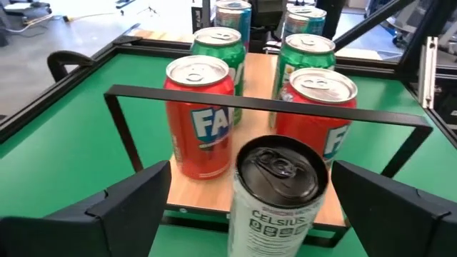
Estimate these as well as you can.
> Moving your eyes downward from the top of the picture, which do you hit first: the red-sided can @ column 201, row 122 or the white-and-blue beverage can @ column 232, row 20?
The white-and-blue beverage can
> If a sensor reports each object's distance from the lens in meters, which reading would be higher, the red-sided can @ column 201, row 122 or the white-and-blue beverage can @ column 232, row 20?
The white-and-blue beverage can
